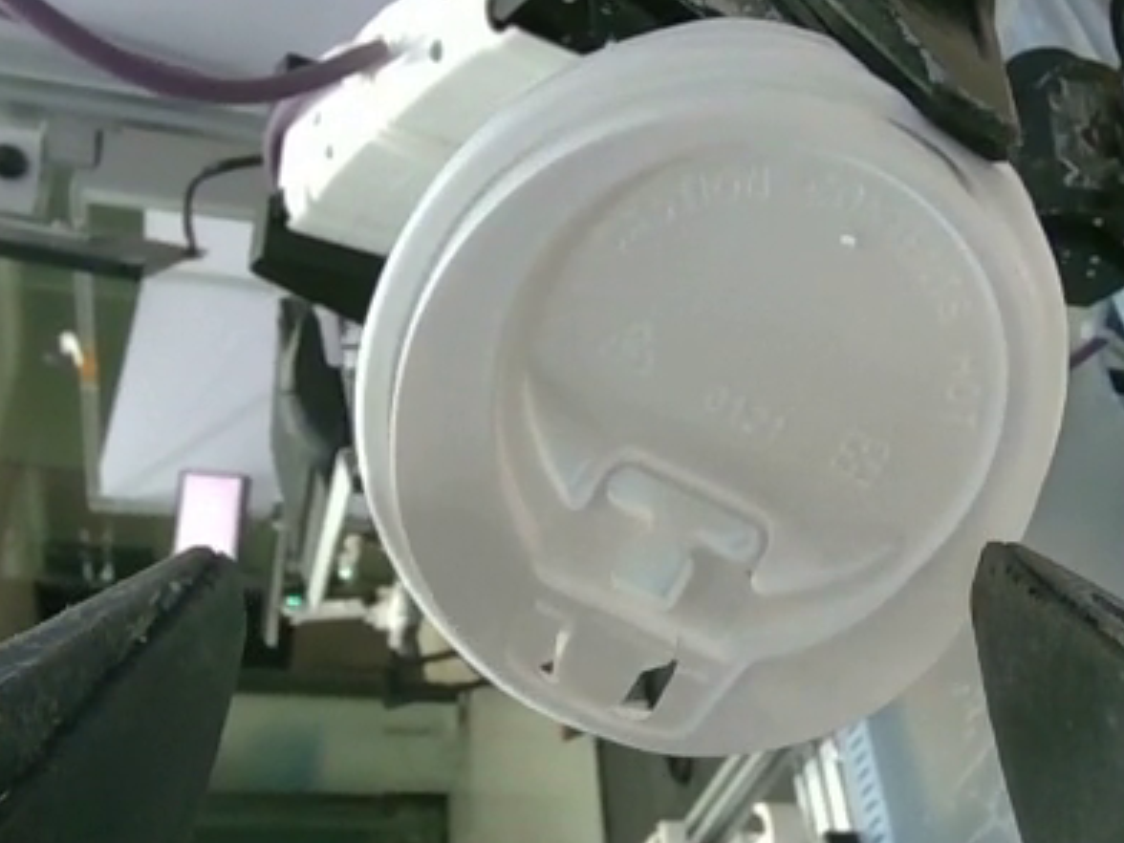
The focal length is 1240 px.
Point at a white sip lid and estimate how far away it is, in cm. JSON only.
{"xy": [718, 331], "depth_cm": 14.1}
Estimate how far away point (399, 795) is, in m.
4.579
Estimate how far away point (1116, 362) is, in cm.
61.2
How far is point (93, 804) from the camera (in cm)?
10.5
